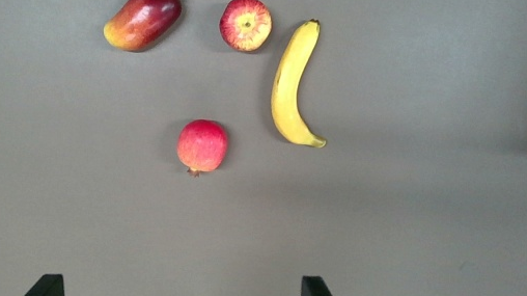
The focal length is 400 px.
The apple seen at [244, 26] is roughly 6.9 centimeters across.
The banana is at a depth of 60.0 centimeters.
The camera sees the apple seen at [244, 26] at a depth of 55.3 centimeters.
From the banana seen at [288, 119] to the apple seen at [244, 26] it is 15.2 centimeters.
